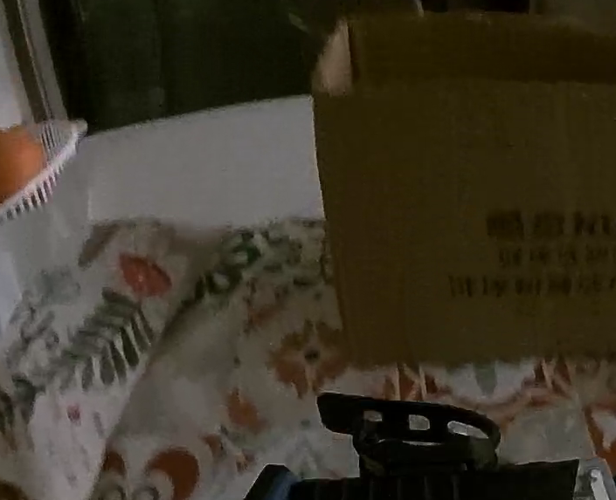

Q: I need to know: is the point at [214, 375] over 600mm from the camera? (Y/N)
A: N.
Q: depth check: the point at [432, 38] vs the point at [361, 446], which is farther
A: The point at [432, 38].
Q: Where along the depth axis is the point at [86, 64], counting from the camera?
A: 1596mm.
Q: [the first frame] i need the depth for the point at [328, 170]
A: 210mm.
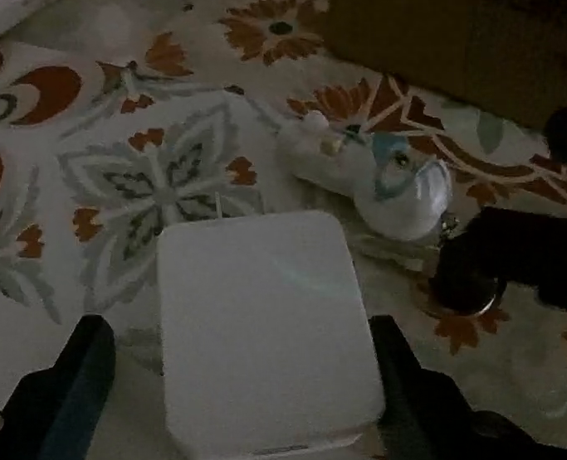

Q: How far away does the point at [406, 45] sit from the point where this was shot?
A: 173mm.
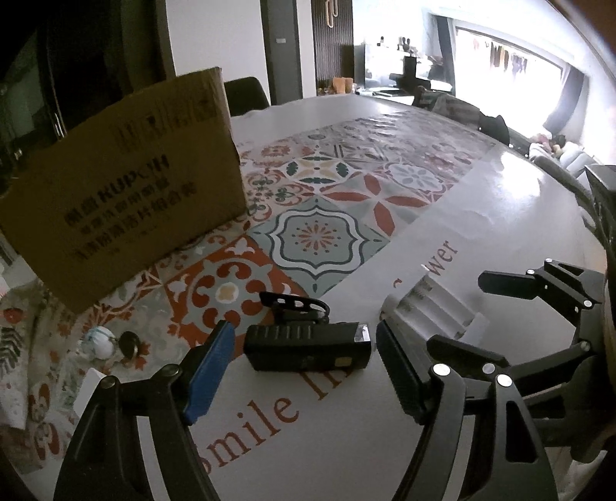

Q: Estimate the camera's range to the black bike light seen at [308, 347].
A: 119mm.
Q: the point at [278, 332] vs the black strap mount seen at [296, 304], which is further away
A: The black strap mount seen at [296, 304].
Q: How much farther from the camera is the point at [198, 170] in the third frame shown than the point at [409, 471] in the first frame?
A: 61mm.
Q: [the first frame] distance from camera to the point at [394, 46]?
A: 309mm.
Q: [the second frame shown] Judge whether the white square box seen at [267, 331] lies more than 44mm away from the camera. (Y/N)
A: Y.
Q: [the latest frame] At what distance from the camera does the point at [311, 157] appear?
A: 322mm.
